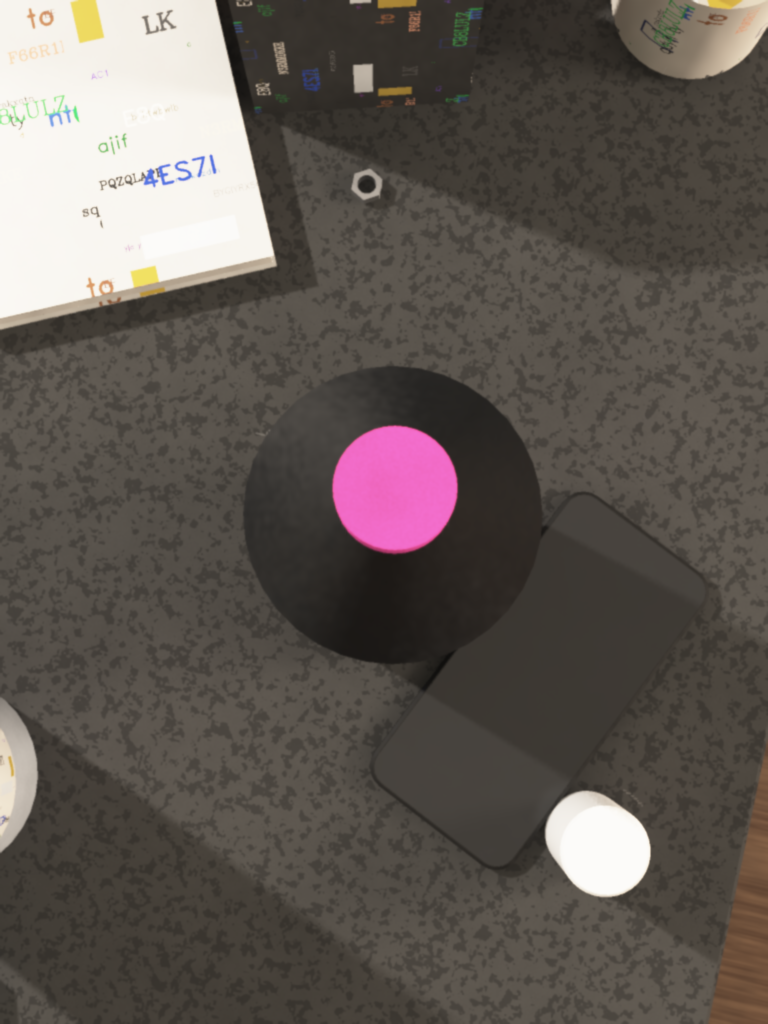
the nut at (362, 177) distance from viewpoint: 680mm
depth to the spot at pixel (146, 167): 665mm
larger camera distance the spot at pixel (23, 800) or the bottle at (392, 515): The spot at pixel (23, 800)
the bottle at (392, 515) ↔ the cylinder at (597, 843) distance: 289mm
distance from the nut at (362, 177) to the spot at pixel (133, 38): 119mm
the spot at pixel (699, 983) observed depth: 655mm
